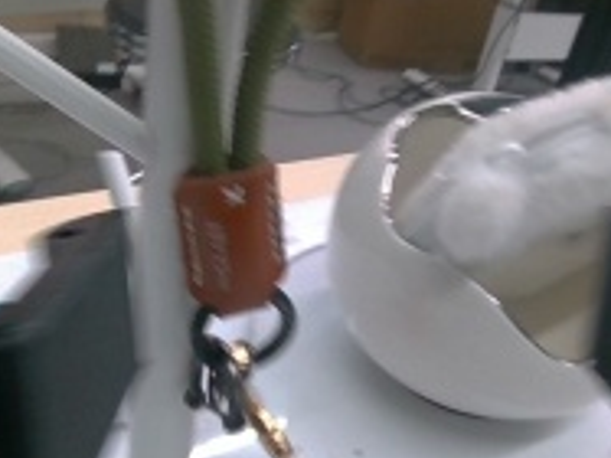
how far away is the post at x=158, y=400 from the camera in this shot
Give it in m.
Somewhere near 0.199 m.
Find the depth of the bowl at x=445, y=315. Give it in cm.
Close to 23.3 cm.
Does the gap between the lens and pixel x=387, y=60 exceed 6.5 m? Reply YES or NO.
NO
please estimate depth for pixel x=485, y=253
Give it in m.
Somewhere near 0.215 m.
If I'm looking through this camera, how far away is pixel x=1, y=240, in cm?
It's about 35.7 cm away.
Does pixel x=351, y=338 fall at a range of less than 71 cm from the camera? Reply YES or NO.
YES
